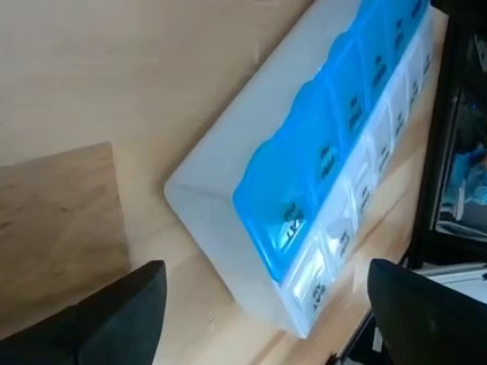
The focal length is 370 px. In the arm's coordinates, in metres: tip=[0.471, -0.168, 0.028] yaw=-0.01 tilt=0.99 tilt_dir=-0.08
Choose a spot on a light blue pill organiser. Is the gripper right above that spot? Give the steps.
Light blue pill organiser: pixel (272, 184)
Spot straight below the gripper: (235, 263)
Gap right in the picture ≈ 0.009 m
Gap up in the picture ≈ 0.024 m
Picture right, in the arm's axes = (cos(yaw), sin(yaw)) = (cos(-0.01), sin(-0.01)) = (1.000, -0.010)
Picture up, in the arm's axes = (-sin(yaw), cos(yaw)) = (0.010, 1.000)
Move = gap right × picture right + gap up × picture up = 0.009 × (1.000, -0.010) + 0.024 × (0.010, 1.000) = (0.009, 0.024) m
New position = tip + move = (0.471, -0.168) + (0.009, 0.024) = (0.480, -0.144) m
Distance to move = √(0.009² + 0.024²) = 0.026 m
Lined up (within 0.02 m)? 0.026 ≥ 0.02, so no
